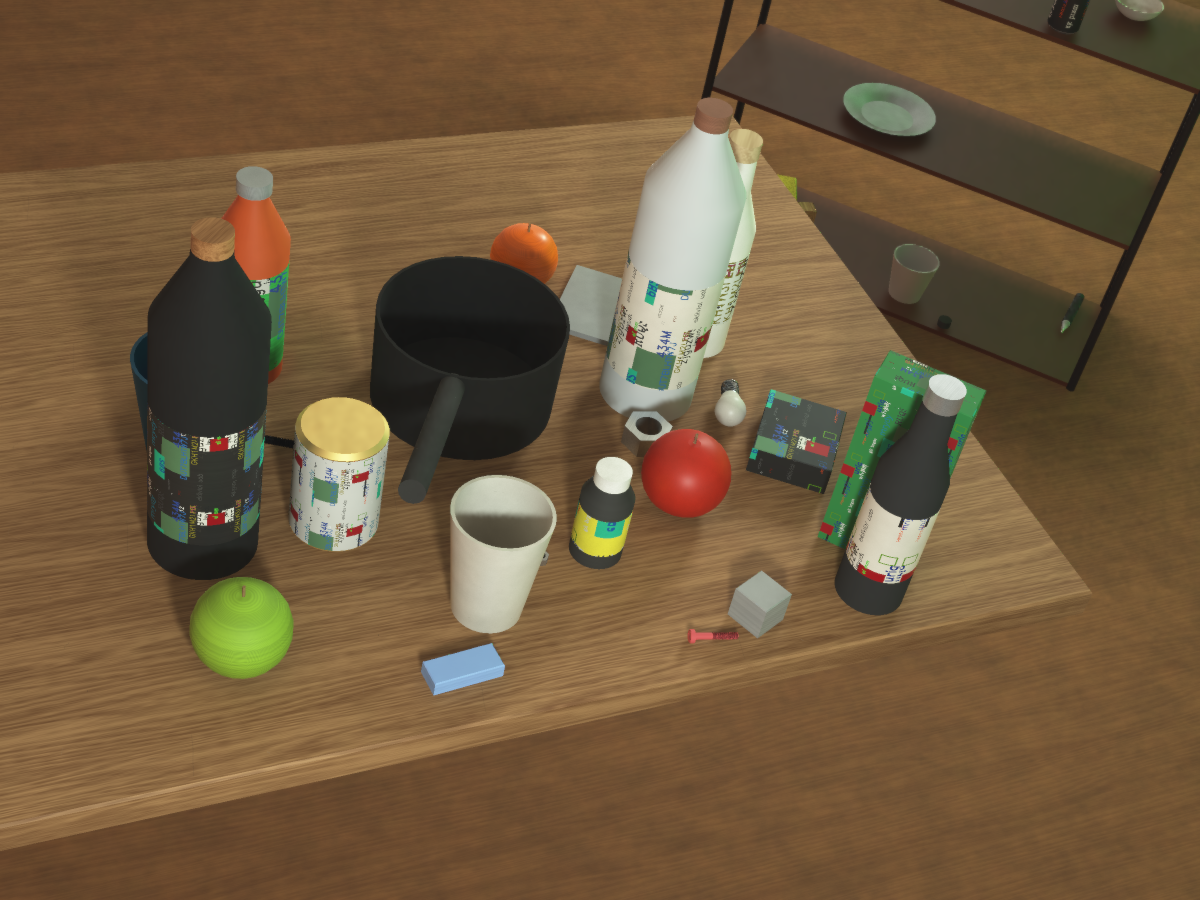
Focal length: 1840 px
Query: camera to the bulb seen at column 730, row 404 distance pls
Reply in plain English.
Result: The bulb seen at column 730, row 404 sits about 168 cm away.
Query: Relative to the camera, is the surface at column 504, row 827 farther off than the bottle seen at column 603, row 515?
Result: yes
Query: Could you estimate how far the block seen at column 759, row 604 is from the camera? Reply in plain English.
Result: Looks like 149 cm.
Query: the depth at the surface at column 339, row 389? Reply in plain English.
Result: The camera is 165 cm from the surface at column 339, row 389.
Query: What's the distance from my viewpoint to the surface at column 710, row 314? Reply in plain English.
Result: Roughly 162 cm.
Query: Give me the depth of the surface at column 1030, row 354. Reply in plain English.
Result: Around 339 cm.
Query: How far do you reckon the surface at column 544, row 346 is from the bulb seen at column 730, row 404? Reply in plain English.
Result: It's about 18 cm.
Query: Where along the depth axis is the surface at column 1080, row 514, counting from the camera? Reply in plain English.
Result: About 310 cm from the camera.
